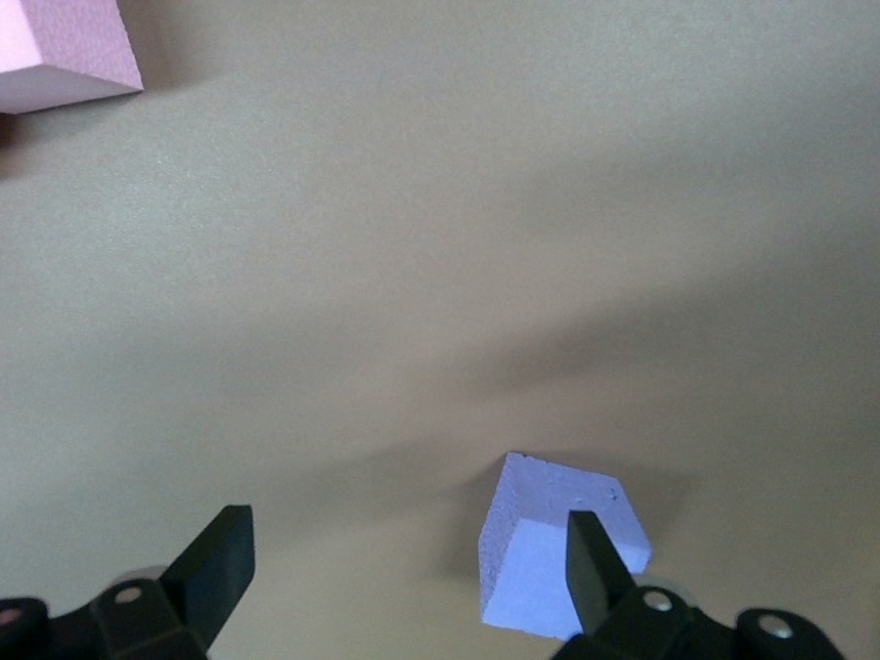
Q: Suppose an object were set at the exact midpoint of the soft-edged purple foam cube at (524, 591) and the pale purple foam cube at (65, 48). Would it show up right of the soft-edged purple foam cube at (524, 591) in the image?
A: no
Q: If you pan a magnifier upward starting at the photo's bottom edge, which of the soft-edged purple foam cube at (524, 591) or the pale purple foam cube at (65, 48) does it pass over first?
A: the soft-edged purple foam cube
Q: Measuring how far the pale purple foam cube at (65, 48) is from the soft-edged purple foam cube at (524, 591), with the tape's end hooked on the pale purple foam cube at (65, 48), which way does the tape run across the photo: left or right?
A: right
